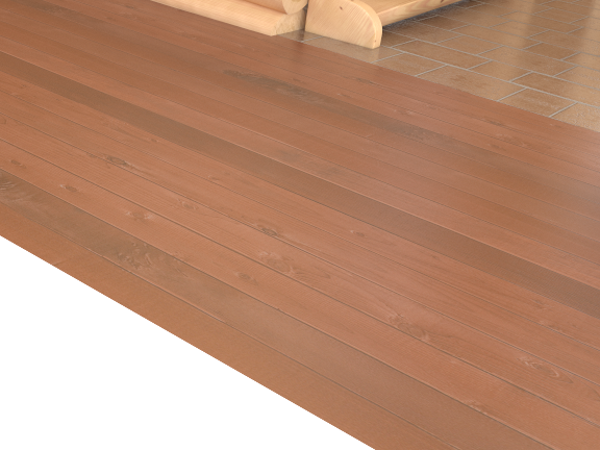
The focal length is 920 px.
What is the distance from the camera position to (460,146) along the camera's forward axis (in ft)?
14.6

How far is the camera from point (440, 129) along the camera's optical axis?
4636 mm

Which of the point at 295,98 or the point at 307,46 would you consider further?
the point at 307,46

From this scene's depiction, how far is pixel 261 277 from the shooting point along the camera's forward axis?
305 centimetres

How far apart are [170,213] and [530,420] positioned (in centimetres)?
149

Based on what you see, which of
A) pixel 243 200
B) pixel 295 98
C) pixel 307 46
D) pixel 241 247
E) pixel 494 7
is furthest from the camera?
pixel 494 7

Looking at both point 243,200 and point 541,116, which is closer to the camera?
point 243,200

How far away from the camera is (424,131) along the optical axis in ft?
15.0

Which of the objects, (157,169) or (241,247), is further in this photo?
(157,169)

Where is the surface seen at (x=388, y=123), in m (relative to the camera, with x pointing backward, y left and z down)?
(-4.62, -0.43, -0.50)

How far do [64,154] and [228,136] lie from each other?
79 cm

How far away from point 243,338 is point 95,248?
68cm

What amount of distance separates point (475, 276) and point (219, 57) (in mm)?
2551

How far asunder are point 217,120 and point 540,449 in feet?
7.86

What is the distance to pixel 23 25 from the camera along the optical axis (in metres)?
5.38

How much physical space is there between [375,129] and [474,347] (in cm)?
187

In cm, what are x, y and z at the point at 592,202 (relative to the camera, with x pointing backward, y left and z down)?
(-403, -123, -10)

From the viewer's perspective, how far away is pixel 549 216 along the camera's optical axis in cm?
384

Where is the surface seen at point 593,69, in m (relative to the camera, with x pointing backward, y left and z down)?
(-6.11, -1.88, -1.00)

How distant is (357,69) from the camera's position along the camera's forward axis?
543 centimetres

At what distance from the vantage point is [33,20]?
18.1 feet

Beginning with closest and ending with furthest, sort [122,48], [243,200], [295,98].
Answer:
[243,200]
[295,98]
[122,48]

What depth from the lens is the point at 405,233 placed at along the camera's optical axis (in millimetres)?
3501
